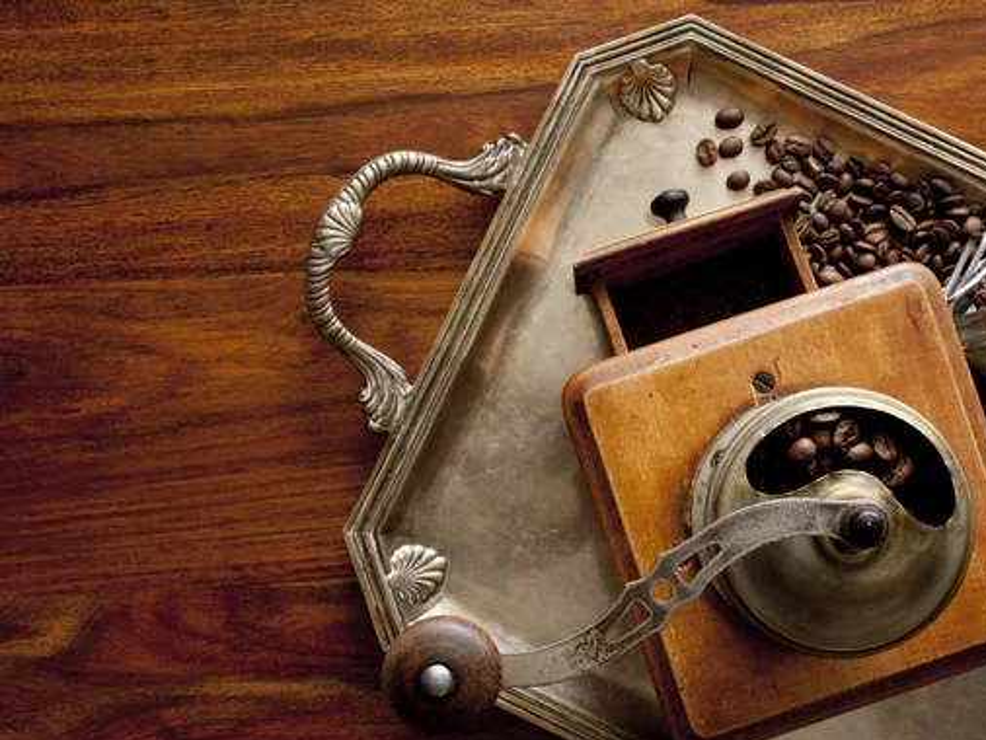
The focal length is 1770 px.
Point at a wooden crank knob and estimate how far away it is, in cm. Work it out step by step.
Pixel: (441, 672)
Edge pixels: (382, 686), (499, 661)
Apparent size = √((499 − 382)² + (686 − 661)²) = 120 px
Actual size ≈ 3.4 cm
Depth = focal length × actual size ÷ apparent size = 1770 × 3.4 ÷ 120 = 50.1 cm
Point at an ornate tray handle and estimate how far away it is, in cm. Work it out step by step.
Pixel: (343, 238)
Edge pixels: (367, 425), (433, 156)
Apparent size = √((433 − 367)² + (425 − 156)²) = 277 px
Actual size ≈ 10.2 cm
Depth = focal length × actual size ÷ apparent size = 1770 × 10.2 ÷ 277 = 65.2 cm
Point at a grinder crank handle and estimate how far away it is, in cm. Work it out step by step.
Pixel: (480, 670)
Edge pixels: (390, 702), (870, 503)
Apparent size = √((870 − 390)² + (702 − 503)²) = 520 px
Actual size ≈ 14.9 cm
Depth = focal length × actual size ÷ apparent size = 1770 × 14.9 ÷ 520 = 50.7 cm
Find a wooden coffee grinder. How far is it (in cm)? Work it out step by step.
Pixel: (764, 495)
Edge pixels: (443, 723), (934, 279)
Apparent size = √((934 − 443)² + (723 − 279)²) = 662 px
Actual size ≈ 21.5 cm
Depth = focal length × actual size ÷ apparent size = 1770 × 21.5 ÷ 662 = 57.5 cm
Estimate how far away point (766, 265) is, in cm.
63.5
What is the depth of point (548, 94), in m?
0.69
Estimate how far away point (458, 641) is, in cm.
51.1
